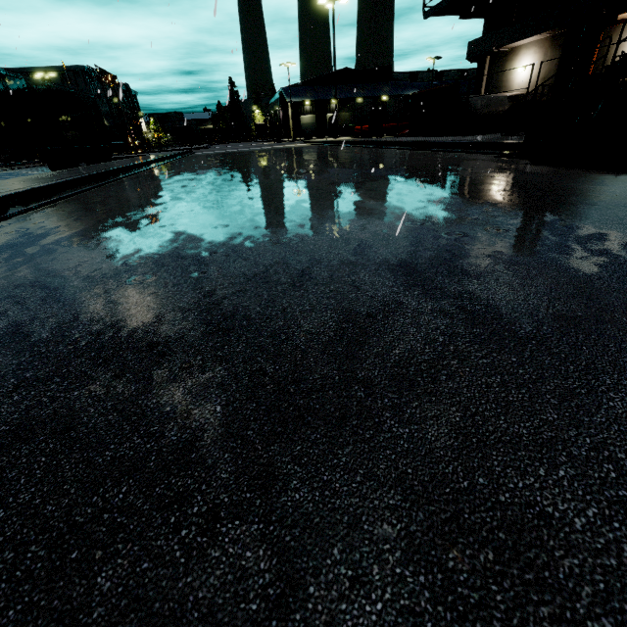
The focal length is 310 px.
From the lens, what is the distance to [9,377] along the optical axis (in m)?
1.38

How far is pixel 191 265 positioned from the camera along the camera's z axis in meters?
2.50

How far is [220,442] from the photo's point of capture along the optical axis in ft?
3.32

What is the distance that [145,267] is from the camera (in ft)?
8.26

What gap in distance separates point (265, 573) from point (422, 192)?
15.6 feet

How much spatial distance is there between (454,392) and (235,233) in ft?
8.95

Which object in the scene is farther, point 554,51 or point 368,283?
point 554,51

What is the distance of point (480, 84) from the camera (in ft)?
75.9

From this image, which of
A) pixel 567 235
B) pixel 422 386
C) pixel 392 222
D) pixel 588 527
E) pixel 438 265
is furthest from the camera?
pixel 392 222

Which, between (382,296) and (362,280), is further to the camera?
(362,280)

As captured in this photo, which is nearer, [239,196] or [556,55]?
[239,196]

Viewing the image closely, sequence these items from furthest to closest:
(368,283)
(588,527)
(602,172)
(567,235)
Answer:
(602,172) > (567,235) > (368,283) > (588,527)

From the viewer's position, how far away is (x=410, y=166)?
299 inches

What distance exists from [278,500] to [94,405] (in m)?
0.84

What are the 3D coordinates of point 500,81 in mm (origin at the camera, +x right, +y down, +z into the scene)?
(12920, -16040, 21703)

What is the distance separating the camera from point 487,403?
42.4 inches

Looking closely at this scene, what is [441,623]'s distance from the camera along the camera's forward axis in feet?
2.00

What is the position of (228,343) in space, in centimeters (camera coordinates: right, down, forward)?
(-41, 14, 150)

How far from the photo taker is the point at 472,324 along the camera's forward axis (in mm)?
1496

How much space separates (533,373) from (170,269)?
2.38m

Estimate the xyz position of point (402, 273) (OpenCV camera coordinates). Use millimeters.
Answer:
(586, -262, 2070)

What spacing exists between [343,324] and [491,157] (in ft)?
29.1

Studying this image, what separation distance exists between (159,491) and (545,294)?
198 centimetres
